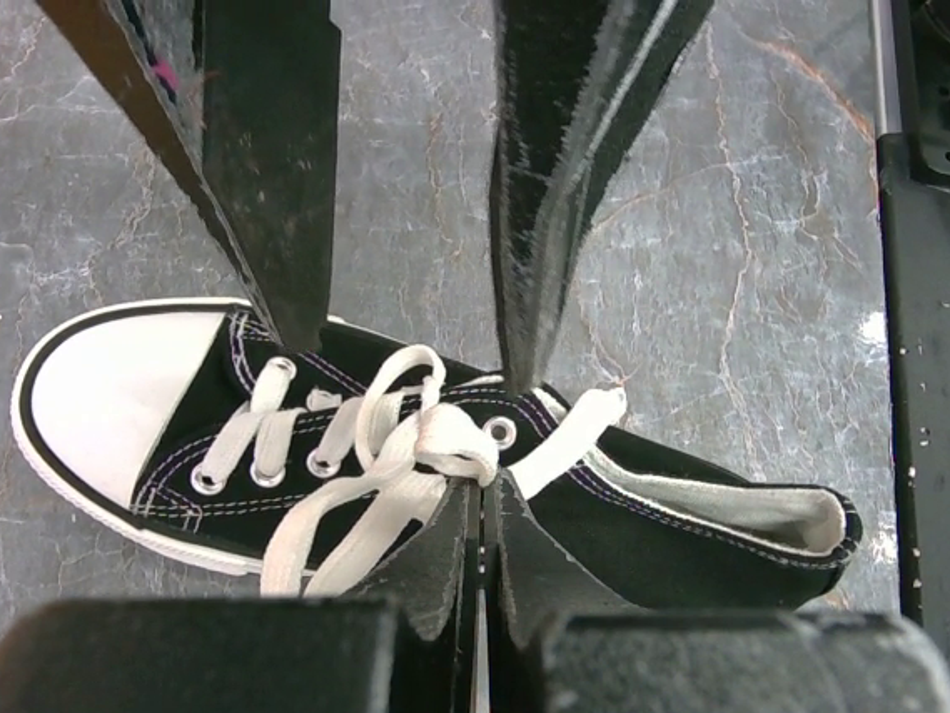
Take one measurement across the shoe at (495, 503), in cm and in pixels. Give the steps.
Actual size ≈ 24.2 cm
Endpoints: (15, 385), (830, 586)
Apparent size = sqrt((830 - 15)^2 + (586 - 385)^2) = 839 px
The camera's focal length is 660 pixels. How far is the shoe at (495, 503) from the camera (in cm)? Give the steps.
Depth = focal length * actual size / apparent size = 660 * 24.2 / 839 = 19.0 cm
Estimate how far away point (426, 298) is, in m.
0.261
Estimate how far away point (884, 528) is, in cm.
25.4
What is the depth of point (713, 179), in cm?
29.7
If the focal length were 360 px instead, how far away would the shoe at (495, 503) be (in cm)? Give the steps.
Depth = focal length * actual size / apparent size = 360 * 24.2 / 839 = 10.4 cm
